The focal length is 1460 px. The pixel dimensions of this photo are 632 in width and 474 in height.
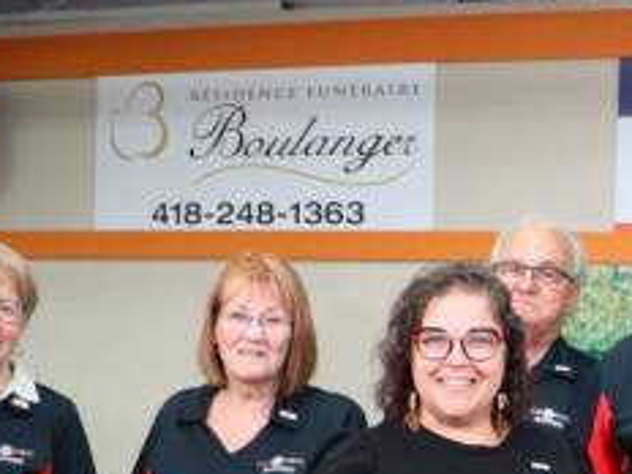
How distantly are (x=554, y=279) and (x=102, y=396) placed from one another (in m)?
3.66

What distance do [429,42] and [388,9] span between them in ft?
0.72

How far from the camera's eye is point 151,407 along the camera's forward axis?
629cm

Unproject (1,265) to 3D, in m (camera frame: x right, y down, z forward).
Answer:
(-0.58, 0.06, 2.92)

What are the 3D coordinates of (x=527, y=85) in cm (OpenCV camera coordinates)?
(80, -58, 557)

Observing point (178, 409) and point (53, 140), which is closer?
point (178, 409)

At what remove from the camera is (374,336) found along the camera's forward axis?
5808 millimetres

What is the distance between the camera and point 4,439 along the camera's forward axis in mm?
2879

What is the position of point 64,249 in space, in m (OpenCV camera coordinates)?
(-1.04, 0.06, 6.47)

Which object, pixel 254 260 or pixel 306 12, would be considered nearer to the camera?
pixel 254 260

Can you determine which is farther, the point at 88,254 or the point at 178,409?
the point at 88,254

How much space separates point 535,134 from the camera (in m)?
5.54

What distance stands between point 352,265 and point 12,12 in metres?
2.02

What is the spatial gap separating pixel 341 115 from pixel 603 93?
1069mm

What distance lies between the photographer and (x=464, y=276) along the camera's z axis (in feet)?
7.14

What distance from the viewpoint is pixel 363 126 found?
5.84 m

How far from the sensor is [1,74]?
21.9 ft

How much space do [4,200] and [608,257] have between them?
8.97ft

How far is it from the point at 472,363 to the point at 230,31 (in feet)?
13.8

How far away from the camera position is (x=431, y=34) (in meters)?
5.73

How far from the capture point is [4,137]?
6665 mm
